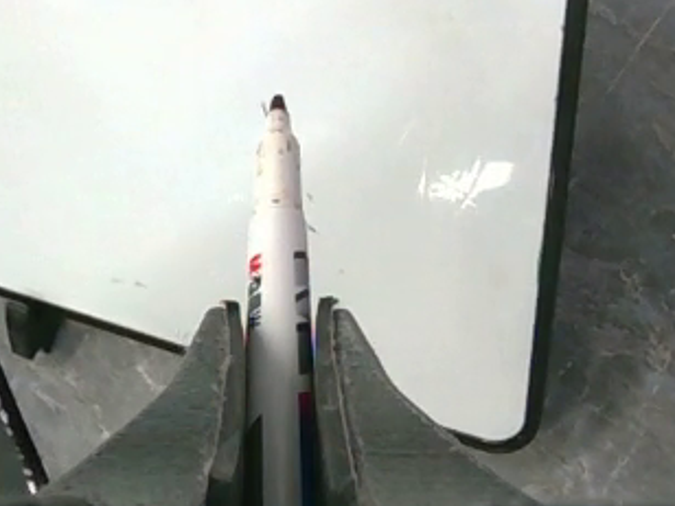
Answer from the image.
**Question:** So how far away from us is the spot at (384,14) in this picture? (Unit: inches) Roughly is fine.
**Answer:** about 12 inches

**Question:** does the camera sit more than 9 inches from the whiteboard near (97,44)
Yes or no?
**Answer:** yes

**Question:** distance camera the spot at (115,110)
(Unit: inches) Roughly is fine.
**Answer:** about 15 inches

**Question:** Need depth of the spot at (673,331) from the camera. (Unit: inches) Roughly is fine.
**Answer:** about 15 inches

